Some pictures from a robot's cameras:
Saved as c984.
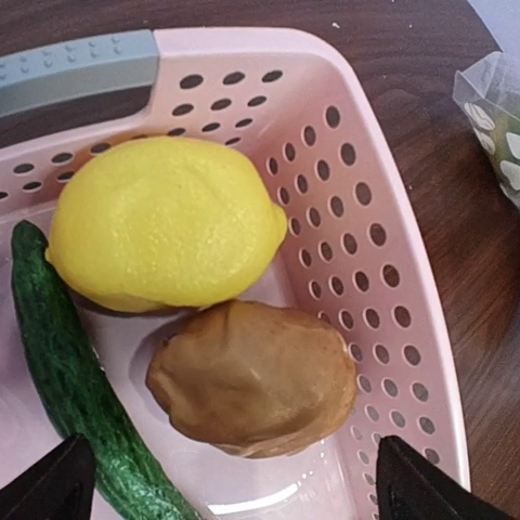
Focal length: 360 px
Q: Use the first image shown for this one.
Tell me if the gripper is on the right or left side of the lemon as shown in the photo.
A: right
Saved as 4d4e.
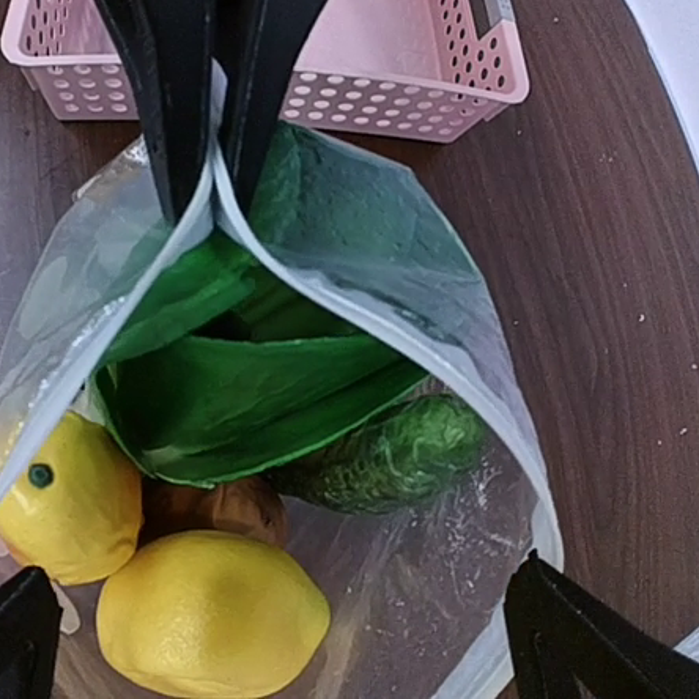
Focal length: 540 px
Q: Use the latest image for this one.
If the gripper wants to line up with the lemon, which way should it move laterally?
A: left
